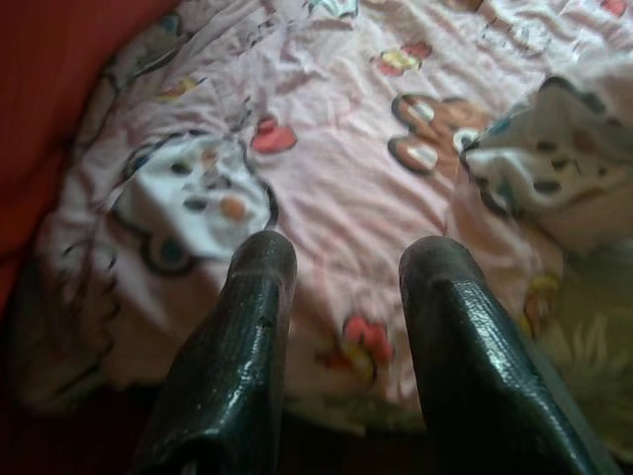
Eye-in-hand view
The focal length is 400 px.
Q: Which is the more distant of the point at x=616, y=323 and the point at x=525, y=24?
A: The point at x=525, y=24 is the farther one.
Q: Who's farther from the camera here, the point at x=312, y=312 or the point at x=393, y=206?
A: I think the point at x=393, y=206.
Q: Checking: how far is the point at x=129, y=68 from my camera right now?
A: About 52.7 cm.
